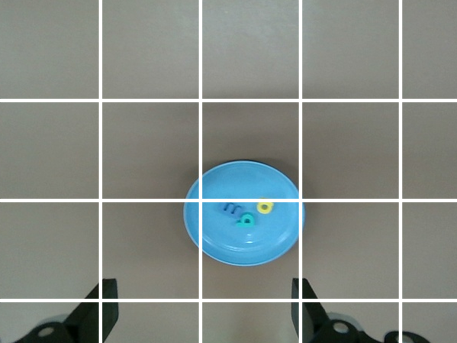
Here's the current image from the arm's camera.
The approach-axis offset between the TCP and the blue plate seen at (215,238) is 35.4 cm.
